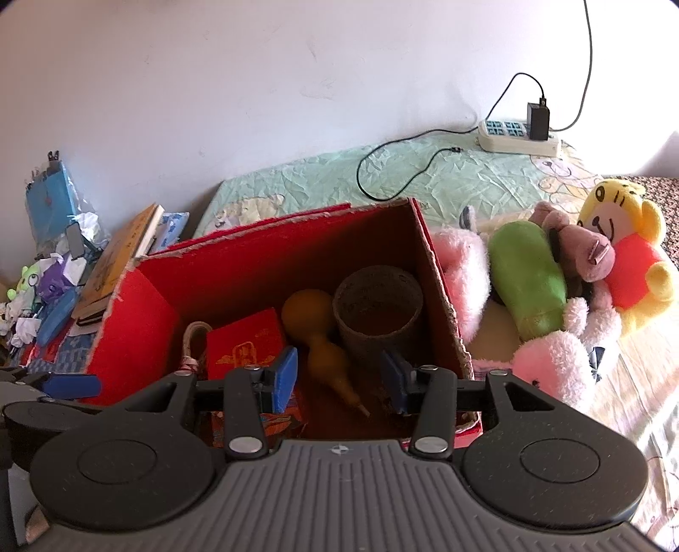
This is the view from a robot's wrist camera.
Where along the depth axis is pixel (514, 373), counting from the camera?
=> Approximately 8.7in.
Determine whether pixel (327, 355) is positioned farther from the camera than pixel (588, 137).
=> No.
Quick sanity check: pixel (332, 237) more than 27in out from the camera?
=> No.
